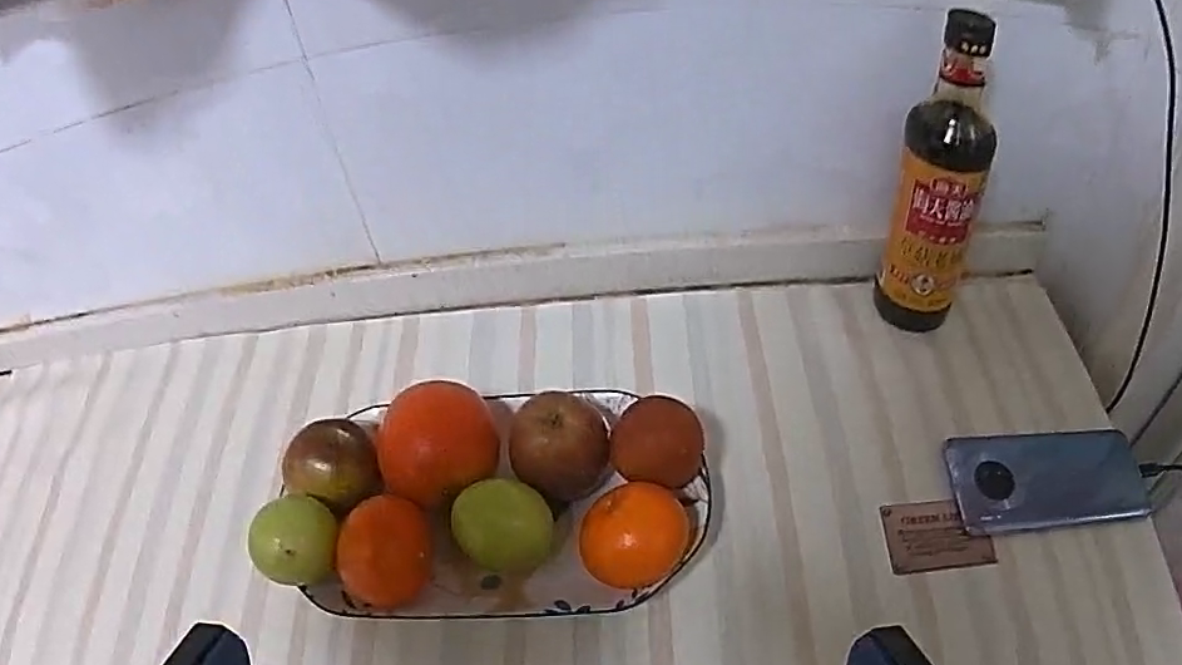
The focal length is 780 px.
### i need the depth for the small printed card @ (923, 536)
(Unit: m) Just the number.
0.445

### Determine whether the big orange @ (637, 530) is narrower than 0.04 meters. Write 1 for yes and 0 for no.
0

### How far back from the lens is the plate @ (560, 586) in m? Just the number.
0.450

